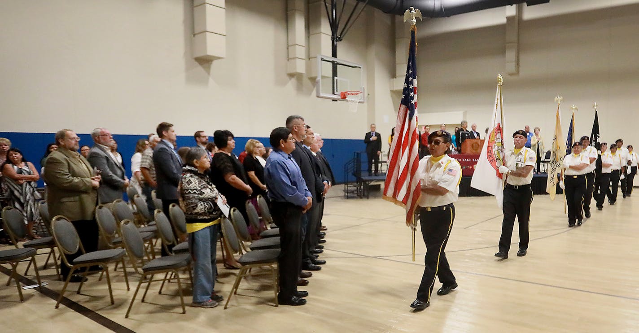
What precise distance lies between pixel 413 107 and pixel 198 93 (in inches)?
330

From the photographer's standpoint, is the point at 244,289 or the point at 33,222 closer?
the point at 244,289

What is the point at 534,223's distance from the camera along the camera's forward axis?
303 inches

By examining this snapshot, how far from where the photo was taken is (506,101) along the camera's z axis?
636 inches

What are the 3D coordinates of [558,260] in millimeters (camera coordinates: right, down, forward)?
(2997, 1174, 5172)

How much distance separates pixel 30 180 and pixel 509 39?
1556 cm

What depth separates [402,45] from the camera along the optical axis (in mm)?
17484

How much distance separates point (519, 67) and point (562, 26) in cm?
189

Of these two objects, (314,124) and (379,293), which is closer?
(379,293)

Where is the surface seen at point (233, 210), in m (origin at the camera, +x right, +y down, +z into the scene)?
(-0.94, 0.48, 4.50)

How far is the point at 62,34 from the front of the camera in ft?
28.0

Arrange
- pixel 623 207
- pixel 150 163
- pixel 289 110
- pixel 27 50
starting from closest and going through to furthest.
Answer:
1. pixel 150 163
2. pixel 27 50
3. pixel 623 207
4. pixel 289 110

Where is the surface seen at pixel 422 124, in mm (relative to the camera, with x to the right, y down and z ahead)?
(4477, -1804, 17922)

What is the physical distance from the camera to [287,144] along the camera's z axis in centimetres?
372

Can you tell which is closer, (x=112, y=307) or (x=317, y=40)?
(x=112, y=307)

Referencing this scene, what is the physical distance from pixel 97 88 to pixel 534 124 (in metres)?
14.4

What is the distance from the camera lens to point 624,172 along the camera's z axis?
1127 centimetres

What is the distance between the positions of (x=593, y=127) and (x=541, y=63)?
5723mm

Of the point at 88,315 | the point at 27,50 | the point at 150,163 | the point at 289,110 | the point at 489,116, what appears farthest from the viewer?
the point at 489,116

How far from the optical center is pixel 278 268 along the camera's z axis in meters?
3.78

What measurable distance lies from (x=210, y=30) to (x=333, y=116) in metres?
6.16

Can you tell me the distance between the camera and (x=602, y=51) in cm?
1411

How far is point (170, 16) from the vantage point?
411 inches
